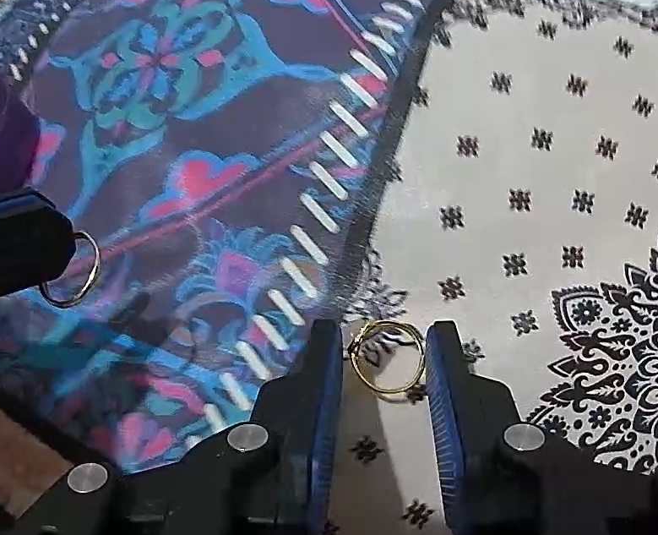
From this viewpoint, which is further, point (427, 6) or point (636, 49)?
point (427, 6)

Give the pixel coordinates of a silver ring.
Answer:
(76, 270)

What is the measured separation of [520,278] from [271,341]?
0.232 ft

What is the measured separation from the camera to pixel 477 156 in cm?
14.7

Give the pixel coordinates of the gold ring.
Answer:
[388, 359]

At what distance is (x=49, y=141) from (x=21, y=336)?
0.292ft

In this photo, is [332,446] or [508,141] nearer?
[332,446]

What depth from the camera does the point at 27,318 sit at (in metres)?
0.16

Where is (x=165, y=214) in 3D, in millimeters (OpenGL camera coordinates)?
(-54, 17, -166)

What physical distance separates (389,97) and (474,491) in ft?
0.40

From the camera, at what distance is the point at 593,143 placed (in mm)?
138

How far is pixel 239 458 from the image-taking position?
77 millimetres

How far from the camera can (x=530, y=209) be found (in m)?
0.14

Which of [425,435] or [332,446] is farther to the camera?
[425,435]

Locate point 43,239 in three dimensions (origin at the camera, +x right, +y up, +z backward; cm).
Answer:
(-6.7, 0.5, -11.0)

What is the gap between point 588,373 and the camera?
11.5cm

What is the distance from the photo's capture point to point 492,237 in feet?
0.46

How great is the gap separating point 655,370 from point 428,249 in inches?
2.78

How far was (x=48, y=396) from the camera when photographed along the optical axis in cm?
14.5
